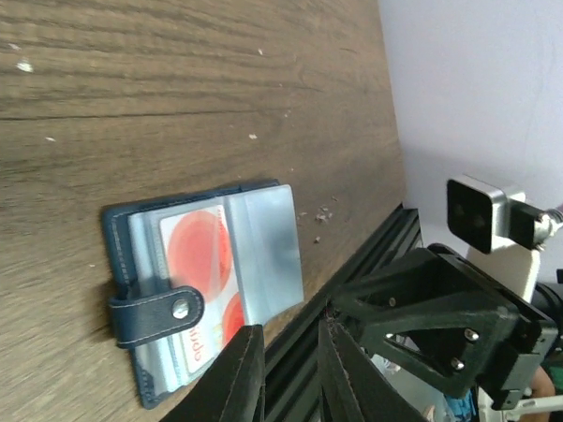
How far back from point 310,254 is point 421,41 along the optical axis? Roughly is fine. Spell it out.
thirty-two centimetres
Is point 259,52 more distant from the camera than 62 centimetres? (Y/N)
N
Length of the straight line joining point 339,180 and point 259,52? Roughly is fine. Spell it out.
eighteen centimetres
What depth would a depth sensor at the camera report for point 339,180? Roughly is fine. Spell it out.
forty-three centimetres
